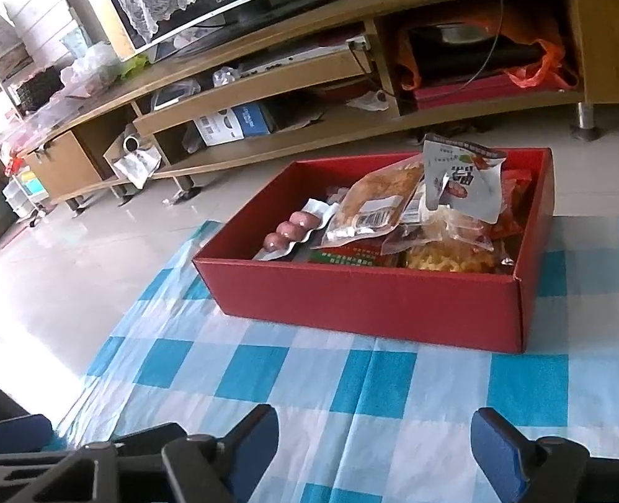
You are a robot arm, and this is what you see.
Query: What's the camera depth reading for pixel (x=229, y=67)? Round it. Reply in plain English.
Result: I'd estimate 103 centimeters.
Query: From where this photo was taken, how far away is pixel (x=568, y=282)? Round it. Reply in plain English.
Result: Somewhere near 32 centimeters.
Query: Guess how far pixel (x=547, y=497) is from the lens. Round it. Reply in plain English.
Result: Close to 6 centimeters.
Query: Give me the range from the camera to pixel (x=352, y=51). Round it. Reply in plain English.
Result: 86 centimeters or so.
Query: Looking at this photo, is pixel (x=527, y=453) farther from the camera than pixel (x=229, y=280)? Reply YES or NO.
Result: NO
